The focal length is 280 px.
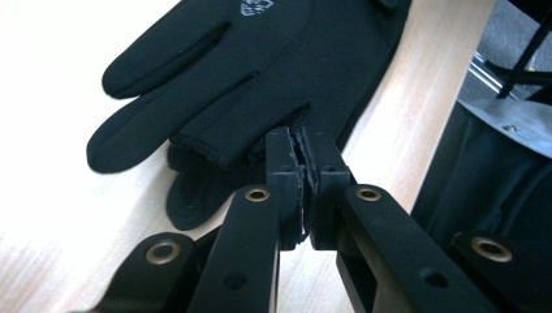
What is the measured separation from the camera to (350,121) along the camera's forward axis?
0.196 meters

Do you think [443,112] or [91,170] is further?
[443,112]

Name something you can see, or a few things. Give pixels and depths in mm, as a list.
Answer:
- wooden desk (57, 215): 148 mm
- black glove (259, 78): 175 mm

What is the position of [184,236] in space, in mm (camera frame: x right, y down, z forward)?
(-21, 18, 64)

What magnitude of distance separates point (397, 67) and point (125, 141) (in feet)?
0.646

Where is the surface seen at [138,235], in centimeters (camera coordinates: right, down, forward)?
(-7.5, 4.4, 15.4)

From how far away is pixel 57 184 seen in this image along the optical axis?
0.151 metres

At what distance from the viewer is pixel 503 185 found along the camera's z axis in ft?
0.755

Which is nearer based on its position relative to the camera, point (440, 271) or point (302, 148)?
point (440, 271)

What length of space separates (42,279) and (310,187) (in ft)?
0.487

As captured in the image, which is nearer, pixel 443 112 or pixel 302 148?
pixel 302 148

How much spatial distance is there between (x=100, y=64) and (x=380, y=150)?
0.622 feet

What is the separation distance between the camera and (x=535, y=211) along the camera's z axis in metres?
0.215

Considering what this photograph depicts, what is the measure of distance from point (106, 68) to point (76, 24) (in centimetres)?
4.6

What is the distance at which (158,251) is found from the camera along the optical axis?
6.1 centimetres

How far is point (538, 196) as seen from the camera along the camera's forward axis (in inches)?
8.59

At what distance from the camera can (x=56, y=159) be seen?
153mm

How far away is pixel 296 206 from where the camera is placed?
86 millimetres
